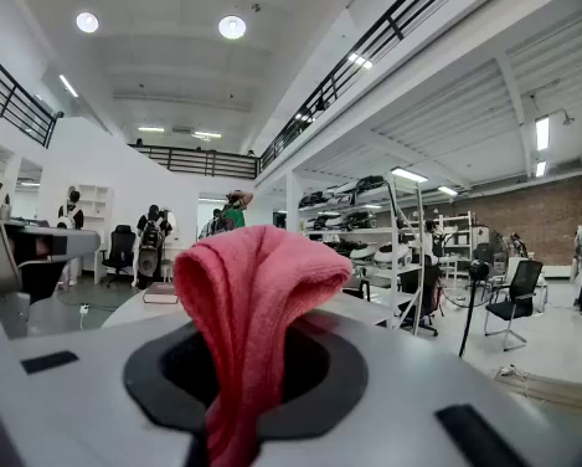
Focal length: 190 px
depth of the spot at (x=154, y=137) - 17 feet.
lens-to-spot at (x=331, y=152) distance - 10 feet.
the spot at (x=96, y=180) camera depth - 7 feet.
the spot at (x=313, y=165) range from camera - 12 feet.
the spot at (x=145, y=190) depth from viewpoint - 10 feet.
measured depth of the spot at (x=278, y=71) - 13 feet.
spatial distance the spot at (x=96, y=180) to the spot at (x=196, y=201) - 7 feet.
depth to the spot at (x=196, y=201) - 12 feet.
